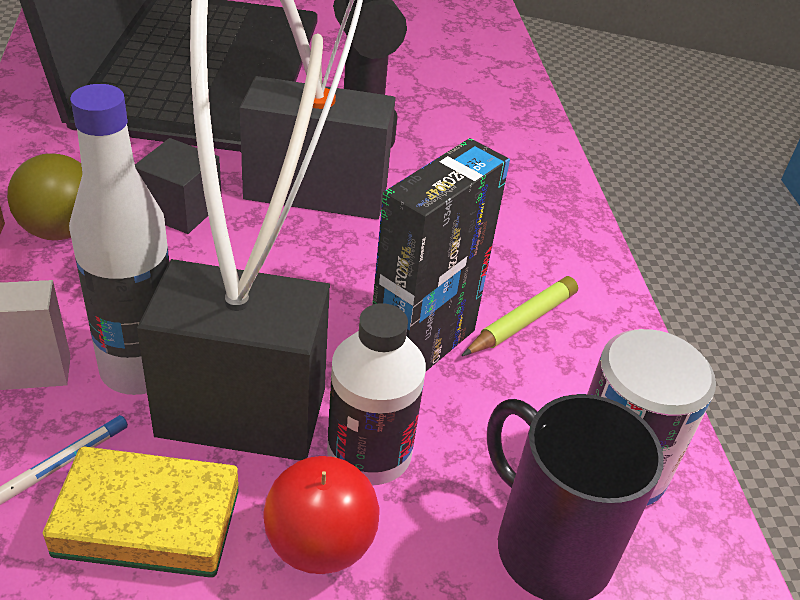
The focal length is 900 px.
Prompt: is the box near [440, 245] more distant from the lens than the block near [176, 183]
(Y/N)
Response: N.

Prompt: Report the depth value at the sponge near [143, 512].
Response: 0.560 m.

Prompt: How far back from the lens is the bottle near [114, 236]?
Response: 0.564 m.

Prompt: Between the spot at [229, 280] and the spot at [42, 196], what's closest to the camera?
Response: The spot at [229, 280].

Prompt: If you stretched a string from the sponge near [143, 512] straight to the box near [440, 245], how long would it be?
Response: 0.257 m.

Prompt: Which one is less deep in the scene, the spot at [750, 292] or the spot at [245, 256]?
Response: The spot at [245, 256].

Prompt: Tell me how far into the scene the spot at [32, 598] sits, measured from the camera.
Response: 0.541 m.

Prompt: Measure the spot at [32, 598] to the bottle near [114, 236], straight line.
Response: 0.225 m.

